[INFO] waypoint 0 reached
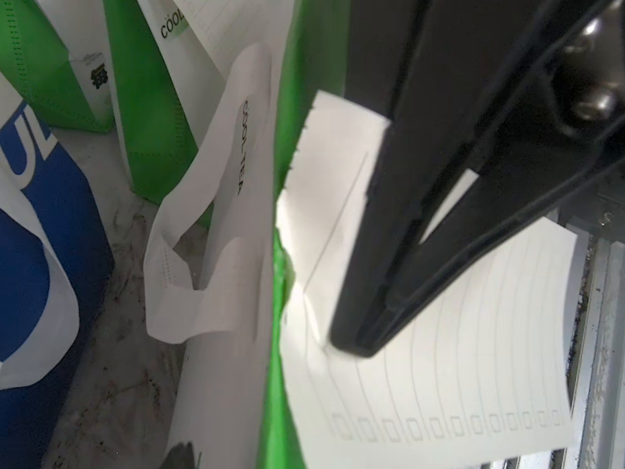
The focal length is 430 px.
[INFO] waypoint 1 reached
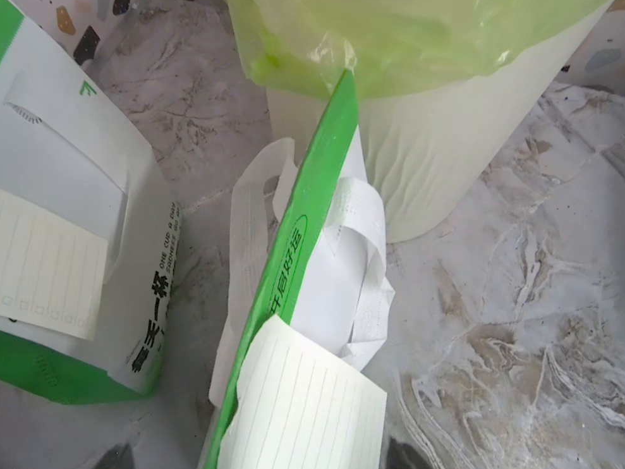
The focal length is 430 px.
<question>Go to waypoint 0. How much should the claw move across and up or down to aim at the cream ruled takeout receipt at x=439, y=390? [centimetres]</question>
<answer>4.3 cm to the right and 0.7 cm up.</answer>
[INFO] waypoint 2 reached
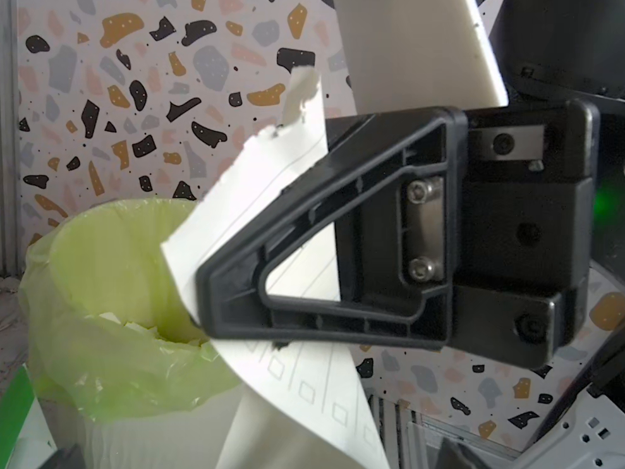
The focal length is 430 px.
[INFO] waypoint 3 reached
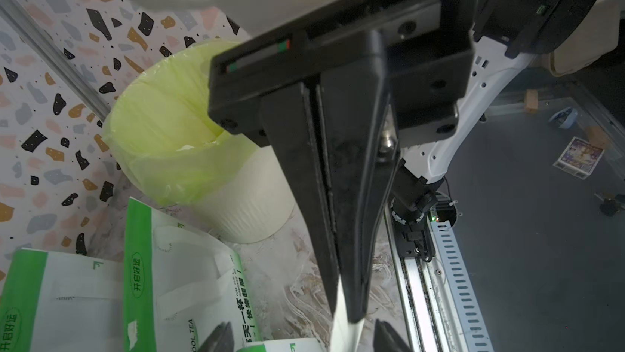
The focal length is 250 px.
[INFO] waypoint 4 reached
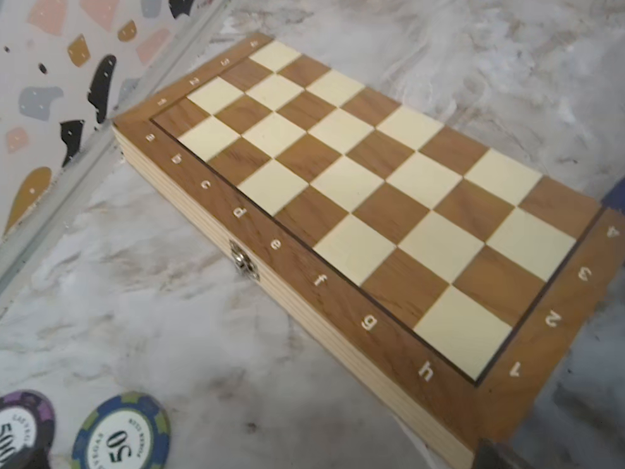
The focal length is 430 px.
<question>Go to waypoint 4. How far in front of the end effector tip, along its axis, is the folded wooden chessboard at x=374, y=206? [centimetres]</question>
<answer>11.5 cm.</answer>
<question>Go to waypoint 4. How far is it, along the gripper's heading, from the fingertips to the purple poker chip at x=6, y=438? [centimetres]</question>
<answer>6.1 cm.</answer>
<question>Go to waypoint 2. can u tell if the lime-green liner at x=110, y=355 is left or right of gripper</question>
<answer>Left.</answer>
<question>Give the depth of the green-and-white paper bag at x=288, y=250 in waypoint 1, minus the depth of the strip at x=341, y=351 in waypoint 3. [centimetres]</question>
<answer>8.3 cm.</answer>
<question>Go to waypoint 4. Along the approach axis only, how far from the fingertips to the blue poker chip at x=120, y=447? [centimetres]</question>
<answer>5.4 cm.</answer>
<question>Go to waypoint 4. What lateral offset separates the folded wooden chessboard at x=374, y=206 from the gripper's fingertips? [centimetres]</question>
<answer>5.1 cm to the right.</answer>
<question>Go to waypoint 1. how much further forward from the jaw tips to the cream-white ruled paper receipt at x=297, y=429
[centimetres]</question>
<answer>5.6 cm.</answer>
